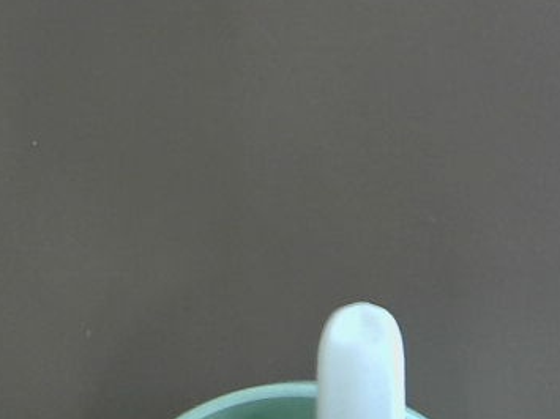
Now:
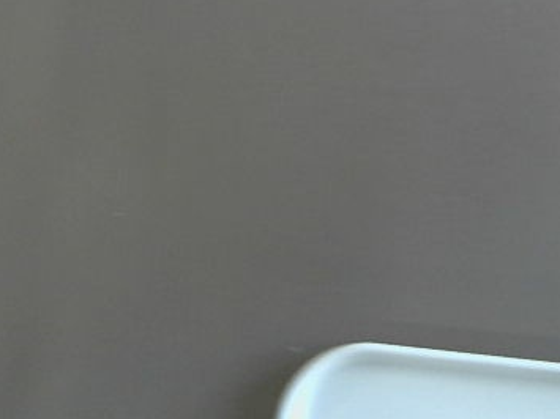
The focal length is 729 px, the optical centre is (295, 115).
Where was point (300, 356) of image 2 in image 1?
out of view
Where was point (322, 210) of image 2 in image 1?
out of view
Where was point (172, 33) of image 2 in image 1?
out of view
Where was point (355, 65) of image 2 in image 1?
out of view
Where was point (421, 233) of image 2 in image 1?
out of view
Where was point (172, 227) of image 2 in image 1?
out of view
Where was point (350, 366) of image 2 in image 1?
out of view
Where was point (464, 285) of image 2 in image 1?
out of view
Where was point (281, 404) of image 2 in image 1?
out of view
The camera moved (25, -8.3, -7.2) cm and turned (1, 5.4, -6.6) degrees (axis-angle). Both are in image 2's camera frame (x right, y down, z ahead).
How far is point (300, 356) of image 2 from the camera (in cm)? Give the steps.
Match in image 1: out of view, so can't triangulate
Depth: about 30.7 cm
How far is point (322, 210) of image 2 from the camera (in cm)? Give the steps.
Match in image 1: out of view, so can't triangulate
Depth: about 31.4 cm
